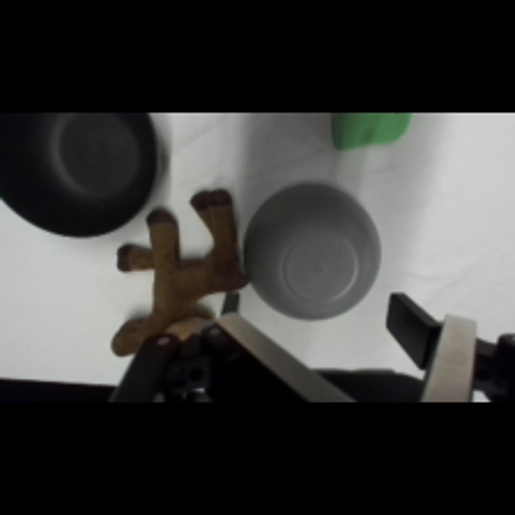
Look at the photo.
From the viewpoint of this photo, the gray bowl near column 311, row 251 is 302 millimetres away.
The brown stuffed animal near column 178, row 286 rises 52 millimetres from the tabletop.
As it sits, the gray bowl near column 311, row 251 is 62 millimetres tall.
